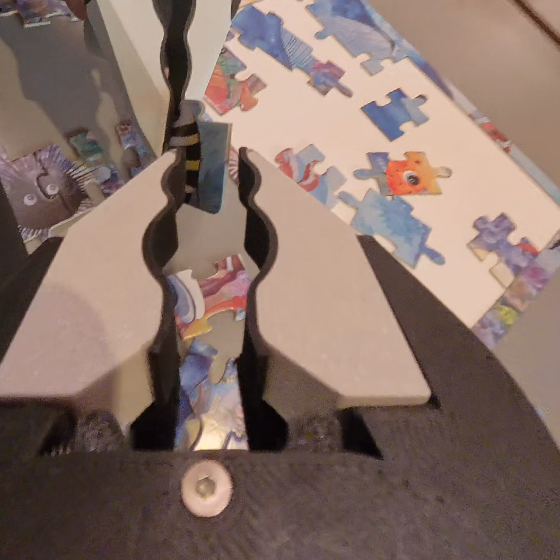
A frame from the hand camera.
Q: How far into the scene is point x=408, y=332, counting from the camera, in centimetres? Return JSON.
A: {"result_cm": 8.1}
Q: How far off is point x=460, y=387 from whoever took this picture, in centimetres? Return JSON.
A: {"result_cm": 7.5}
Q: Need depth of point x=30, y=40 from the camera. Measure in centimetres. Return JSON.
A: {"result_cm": 22.9}
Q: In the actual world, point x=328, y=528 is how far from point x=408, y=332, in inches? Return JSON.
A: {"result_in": 1.4}
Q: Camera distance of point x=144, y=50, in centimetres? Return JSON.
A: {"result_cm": 14.0}
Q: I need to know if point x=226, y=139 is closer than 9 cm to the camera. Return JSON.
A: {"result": false}
